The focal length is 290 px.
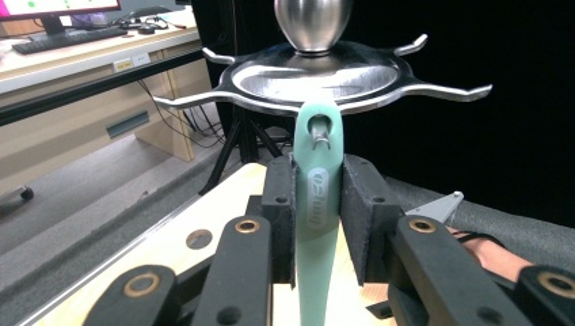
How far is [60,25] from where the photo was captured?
145.0 centimetres

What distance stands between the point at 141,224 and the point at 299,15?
60.03 inches

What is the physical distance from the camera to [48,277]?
118.6 cm

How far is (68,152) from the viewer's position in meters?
1.282

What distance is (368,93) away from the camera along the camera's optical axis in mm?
106

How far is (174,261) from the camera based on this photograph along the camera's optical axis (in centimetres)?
51.7

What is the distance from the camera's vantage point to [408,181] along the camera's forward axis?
1410mm

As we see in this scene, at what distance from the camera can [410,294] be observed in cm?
6.8

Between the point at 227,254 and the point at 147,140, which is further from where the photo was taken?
the point at 147,140

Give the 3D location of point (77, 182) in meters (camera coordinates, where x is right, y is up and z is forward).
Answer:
(-1.220, -0.119, 1.706)

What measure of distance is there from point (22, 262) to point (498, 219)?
2.078 meters

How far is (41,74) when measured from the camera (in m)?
1.098

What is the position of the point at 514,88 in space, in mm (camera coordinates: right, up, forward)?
(776, 249, 989)

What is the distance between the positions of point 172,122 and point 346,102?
1.759 m

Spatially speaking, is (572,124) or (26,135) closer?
(572,124)

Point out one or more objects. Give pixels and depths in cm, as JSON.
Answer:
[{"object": "mint spatula", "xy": [319, 224], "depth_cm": 11.8}]

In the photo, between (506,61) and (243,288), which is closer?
(243,288)

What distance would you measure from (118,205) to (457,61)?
167.0 centimetres
